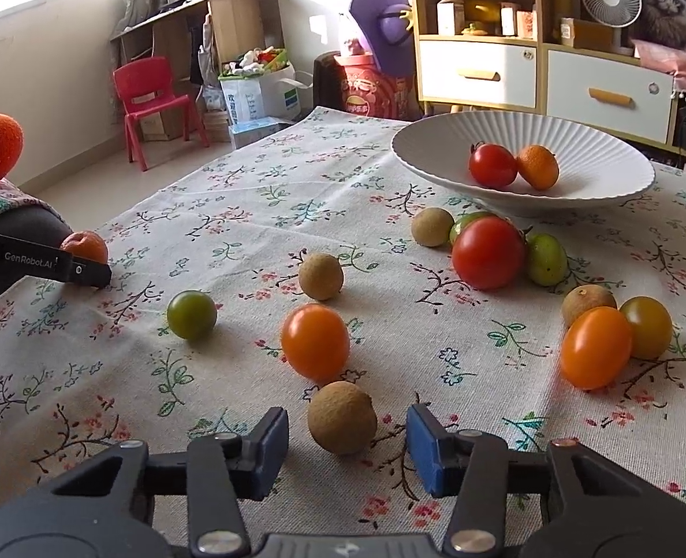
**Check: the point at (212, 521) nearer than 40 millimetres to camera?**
No

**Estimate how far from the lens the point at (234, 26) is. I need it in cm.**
Roughly 163.6 centimetres.

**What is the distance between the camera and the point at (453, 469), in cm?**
The point at (453, 469) sits about 8.8 centimetres away.

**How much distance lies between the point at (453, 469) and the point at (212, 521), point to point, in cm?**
I'd say 5.5 centimetres.

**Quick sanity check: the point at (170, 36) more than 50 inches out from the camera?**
Yes

